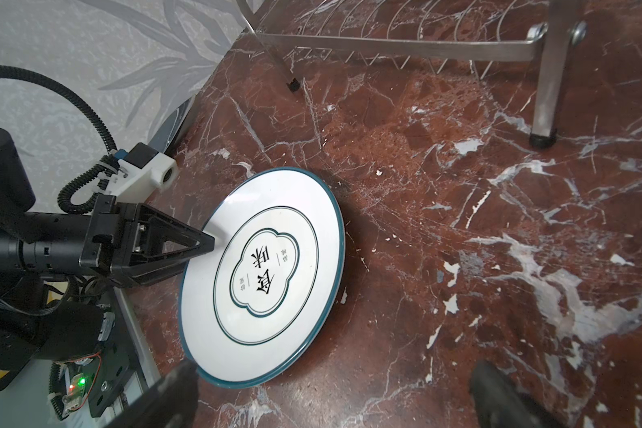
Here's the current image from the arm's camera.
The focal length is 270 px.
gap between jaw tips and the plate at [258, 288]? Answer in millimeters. 194mm.
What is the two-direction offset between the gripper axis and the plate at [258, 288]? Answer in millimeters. Left by 69mm; down by 97mm.
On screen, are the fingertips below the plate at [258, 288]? Yes.
